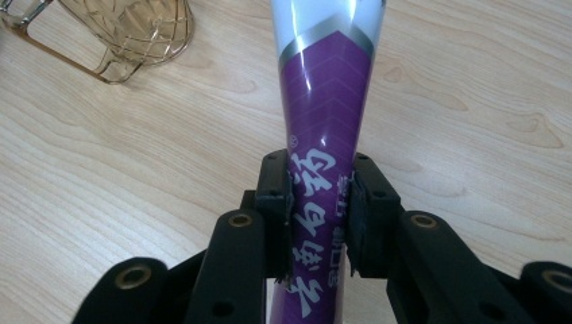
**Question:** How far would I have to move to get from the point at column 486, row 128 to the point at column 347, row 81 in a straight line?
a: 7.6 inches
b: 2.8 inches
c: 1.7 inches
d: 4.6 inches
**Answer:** a: 7.6 inches

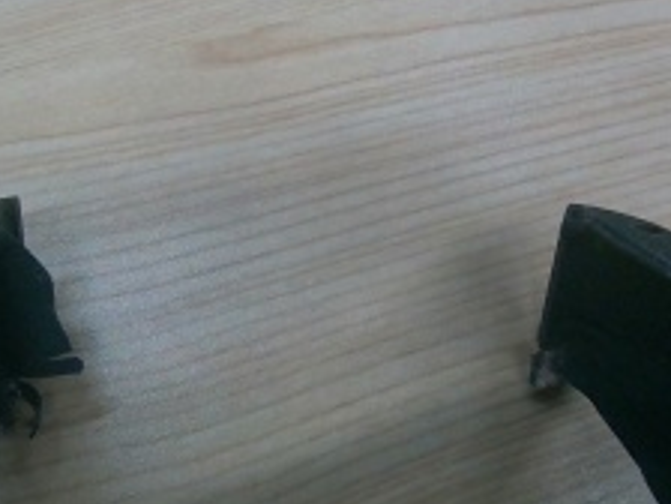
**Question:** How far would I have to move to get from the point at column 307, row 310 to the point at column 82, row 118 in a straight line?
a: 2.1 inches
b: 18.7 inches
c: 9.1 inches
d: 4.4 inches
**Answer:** a: 2.1 inches

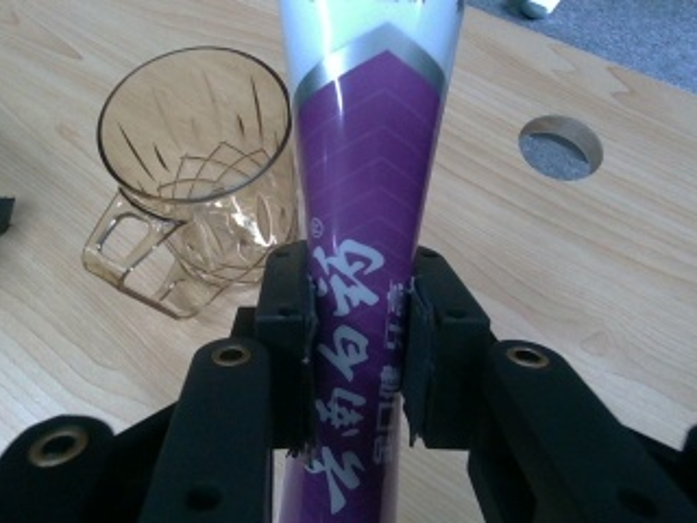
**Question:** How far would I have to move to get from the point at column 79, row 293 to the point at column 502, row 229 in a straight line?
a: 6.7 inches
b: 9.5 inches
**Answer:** b: 9.5 inches

